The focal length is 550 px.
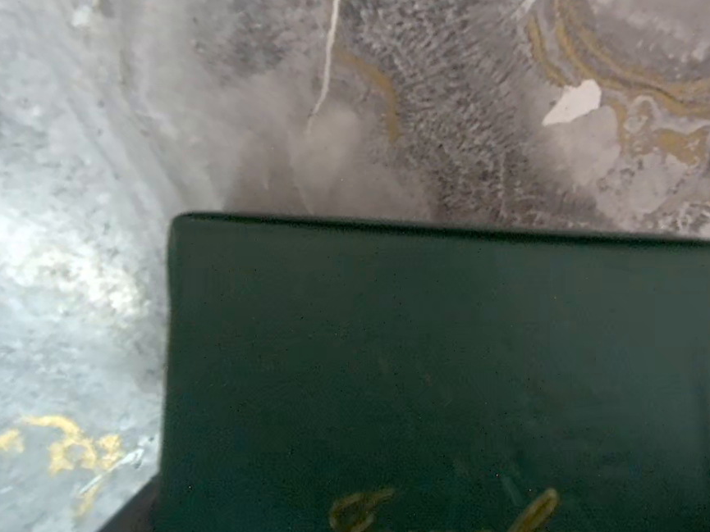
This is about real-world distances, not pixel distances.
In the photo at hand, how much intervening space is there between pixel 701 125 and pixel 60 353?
137 mm

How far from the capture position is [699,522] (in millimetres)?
76

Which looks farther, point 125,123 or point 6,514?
point 6,514

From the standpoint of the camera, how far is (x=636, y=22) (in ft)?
0.320

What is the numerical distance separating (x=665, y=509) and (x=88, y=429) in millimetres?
106

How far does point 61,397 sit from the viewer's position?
4.76 inches

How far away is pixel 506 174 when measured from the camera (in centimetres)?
10.9

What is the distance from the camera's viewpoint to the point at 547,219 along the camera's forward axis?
0.376 ft

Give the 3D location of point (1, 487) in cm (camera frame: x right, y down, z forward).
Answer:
(-6.8, 3.9, 12.8)

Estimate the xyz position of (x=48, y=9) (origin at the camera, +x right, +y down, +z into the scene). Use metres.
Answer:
(-0.048, -0.038, 0.091)

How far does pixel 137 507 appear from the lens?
9.4cm

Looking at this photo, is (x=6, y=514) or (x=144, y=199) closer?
(x=144, y=199)

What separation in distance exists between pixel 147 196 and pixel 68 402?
43 millimetres

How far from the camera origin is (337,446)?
0.261 ft

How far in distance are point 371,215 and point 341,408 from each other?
1.65 inches

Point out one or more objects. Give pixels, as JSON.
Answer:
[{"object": "lid", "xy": [443, 356]}]

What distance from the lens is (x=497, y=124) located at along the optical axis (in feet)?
0.343

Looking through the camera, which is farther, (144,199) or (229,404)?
(144,199)
